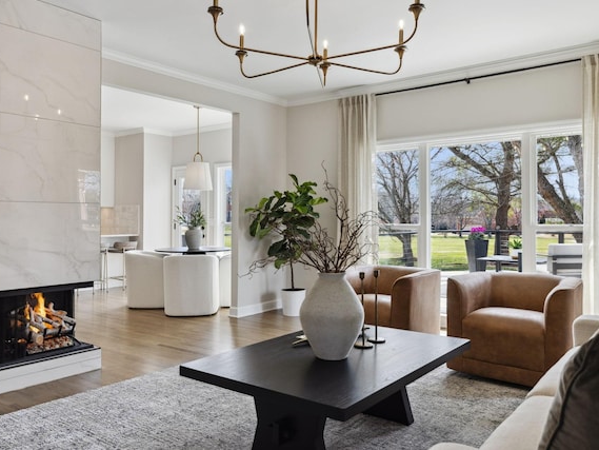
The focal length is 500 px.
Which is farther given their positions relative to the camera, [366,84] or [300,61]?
[366,84]

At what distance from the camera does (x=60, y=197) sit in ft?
12.1

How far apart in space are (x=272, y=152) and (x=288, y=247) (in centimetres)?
135

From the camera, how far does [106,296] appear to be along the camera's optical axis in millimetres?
7465

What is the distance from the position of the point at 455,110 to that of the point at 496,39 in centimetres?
105

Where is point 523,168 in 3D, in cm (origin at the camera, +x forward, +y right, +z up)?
(505, 226, 57)

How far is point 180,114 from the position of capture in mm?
7516

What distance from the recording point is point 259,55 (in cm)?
481

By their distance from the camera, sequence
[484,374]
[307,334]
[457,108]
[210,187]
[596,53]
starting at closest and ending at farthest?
[307,334], [484,374], [596,53], [457,108], [210,187]

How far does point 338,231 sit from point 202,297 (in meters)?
1.88

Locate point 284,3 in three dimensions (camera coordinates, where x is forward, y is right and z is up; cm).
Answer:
(365, -11, 163)

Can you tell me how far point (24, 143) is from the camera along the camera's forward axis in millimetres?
3457

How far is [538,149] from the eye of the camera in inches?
197

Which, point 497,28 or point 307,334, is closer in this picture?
point 307,334

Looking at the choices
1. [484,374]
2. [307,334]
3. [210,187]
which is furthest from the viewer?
[210,187]

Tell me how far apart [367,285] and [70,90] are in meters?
3.14

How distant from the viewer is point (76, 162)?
12.4ft

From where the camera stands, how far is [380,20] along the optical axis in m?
3.99

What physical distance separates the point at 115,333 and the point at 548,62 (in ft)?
16.5

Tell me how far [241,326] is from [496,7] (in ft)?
12.6

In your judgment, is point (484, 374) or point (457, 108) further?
point (457, 108)

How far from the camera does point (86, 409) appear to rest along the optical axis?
300 cm

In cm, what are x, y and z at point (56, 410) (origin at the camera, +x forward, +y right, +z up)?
(298, -148, -112)
